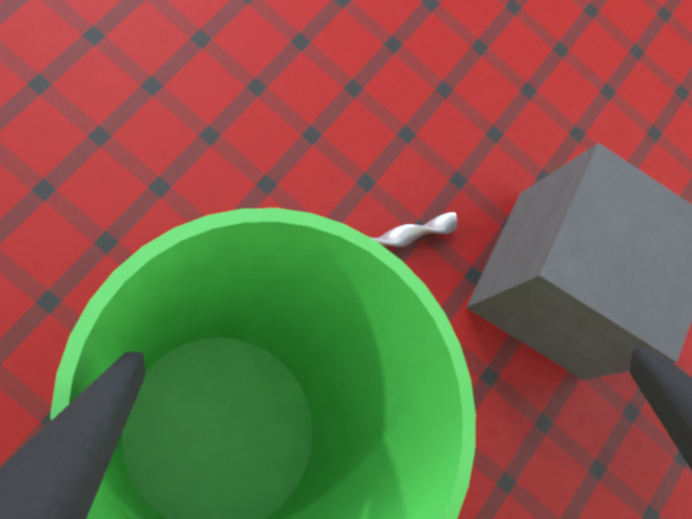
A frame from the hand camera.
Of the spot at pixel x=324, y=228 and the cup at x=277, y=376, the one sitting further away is the cup at x=277, y=376.
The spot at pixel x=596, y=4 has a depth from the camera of thirty-two centimetres.
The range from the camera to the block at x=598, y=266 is twenty-four centimetres.
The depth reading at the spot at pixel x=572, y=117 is thirty-one centimetres.
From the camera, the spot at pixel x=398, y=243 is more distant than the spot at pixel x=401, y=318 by eight centimetres.
